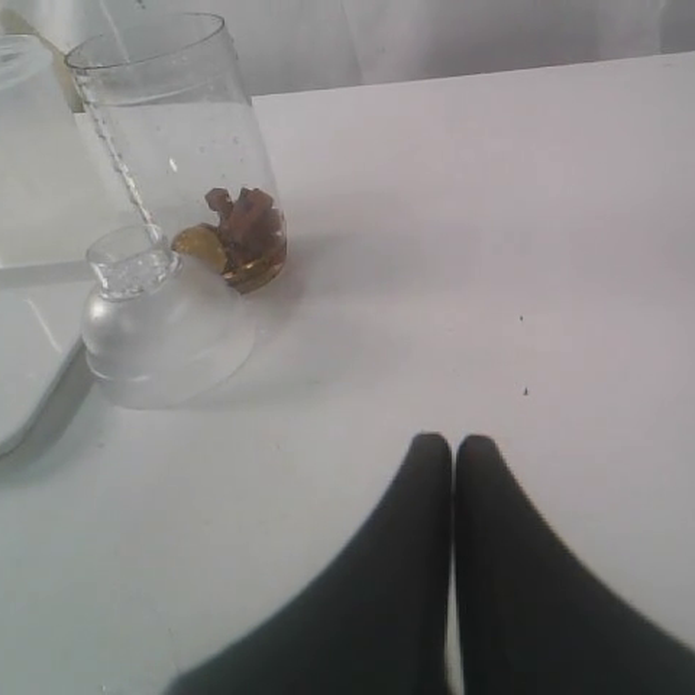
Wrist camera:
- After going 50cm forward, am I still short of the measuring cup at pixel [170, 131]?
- no
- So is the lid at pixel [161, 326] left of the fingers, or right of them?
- left
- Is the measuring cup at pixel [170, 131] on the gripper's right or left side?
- left
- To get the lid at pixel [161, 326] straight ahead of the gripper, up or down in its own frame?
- down
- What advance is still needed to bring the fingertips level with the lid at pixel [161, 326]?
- approximately 0.250m
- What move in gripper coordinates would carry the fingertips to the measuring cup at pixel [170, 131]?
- left by 0.145m, up by 0.032m and forward by 0.299m
